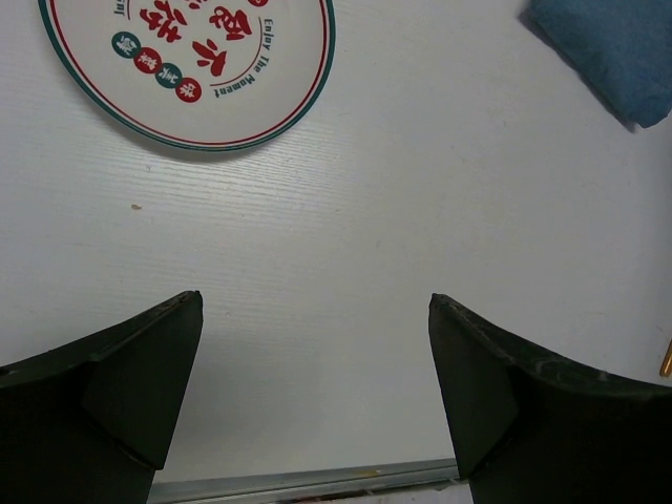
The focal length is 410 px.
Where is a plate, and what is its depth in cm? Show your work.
Position in the image: (189, 63)
Endpoints: (71, 76), (327, 76)
Size in pixels = 327 - 71 = 256 px
Physical size ≈ 17.9 cm
Distance = focal length · physical size / size in pixels = 410 · 17.9 / 256 = 28.7 cm
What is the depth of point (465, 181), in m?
0.399
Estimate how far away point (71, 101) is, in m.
0.280
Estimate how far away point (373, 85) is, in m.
0.359
